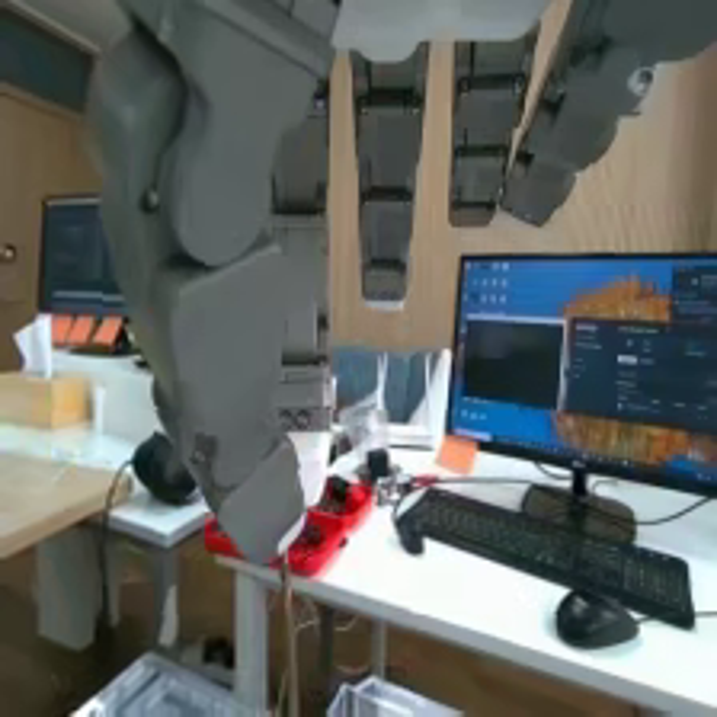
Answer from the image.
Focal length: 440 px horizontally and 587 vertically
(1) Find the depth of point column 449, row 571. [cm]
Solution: 66.1 centimeters.
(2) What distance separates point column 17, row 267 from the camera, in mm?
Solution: 3365 millimeters.
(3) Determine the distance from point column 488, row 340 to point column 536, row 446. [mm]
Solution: 188 millimeters.
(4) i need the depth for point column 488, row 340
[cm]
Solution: 92.9 centimeters.
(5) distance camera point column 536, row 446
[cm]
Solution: 86.2 centimeters.
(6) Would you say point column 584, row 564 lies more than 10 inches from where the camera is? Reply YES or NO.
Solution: YES.
